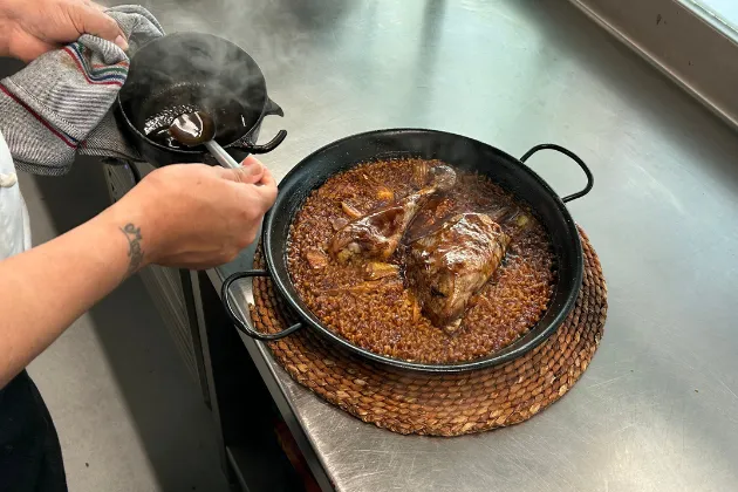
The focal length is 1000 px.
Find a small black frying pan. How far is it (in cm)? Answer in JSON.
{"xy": [195, 90], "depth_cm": 114.2}
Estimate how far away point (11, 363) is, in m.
0.822
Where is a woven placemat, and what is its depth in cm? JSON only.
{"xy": [441, 390], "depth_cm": 100.0}
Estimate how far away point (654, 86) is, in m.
1.373
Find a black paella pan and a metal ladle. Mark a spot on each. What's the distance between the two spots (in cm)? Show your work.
Black paella pan: at (453, 157), depth: about 114.0 cm
Metal ladle: at (200, 135), depth: about 108.4 cm
Offset across the image: about 27.9 cm
Depth offset = 114.0 - 108.4 = 5.6 cm
Distance = sqrt(offset across the image^2 + depth offset^2) = sqrt(27.9^2 + 5.6^2) = 28.5 cm
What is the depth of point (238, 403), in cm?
135.0
